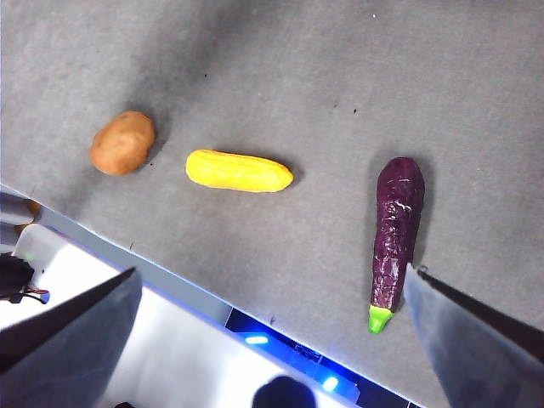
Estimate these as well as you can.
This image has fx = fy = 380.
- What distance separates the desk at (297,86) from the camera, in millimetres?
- 461 millimetres.
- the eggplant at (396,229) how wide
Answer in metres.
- 0.036 metres.
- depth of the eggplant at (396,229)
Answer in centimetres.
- 35.1 centimetres.
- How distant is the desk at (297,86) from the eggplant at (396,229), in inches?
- 8.5 inches.
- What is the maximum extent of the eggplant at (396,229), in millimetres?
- 152 millimetres.
